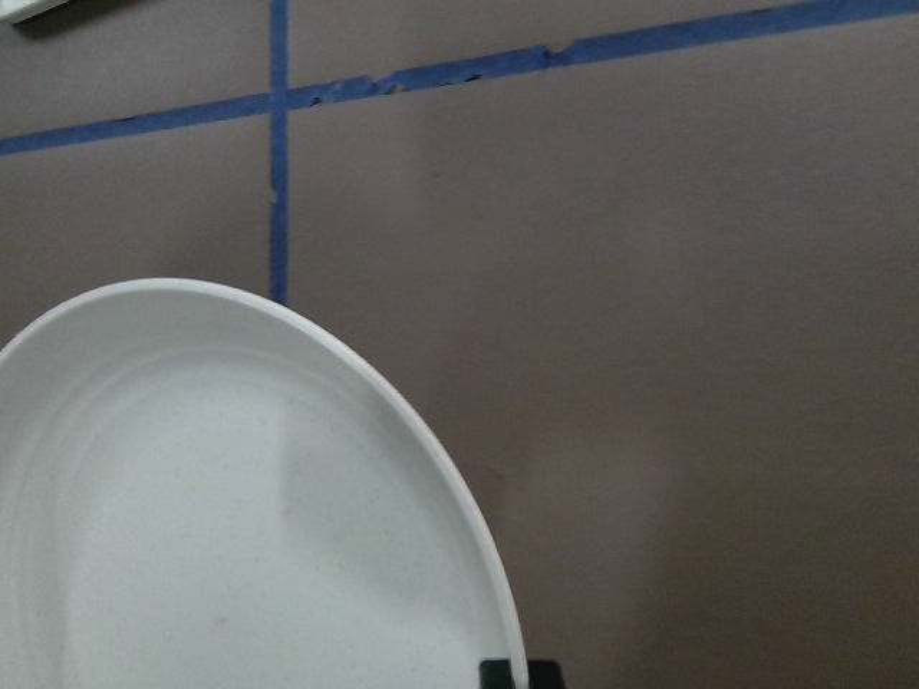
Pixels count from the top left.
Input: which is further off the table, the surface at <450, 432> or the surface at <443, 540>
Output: The surface at <443, 540>
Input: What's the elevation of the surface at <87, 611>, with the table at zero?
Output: About 98 mm
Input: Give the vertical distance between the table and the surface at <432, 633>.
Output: About 92 mm
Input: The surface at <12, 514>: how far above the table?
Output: About 107 mm
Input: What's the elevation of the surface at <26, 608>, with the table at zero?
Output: About 103 mm
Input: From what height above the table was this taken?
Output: About 257 mm
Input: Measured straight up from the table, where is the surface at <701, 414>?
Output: About 0 mm
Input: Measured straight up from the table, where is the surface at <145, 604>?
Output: About 97 mm
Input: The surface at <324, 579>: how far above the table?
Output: About 94 mm
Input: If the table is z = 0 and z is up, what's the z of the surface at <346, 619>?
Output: About 94 mm
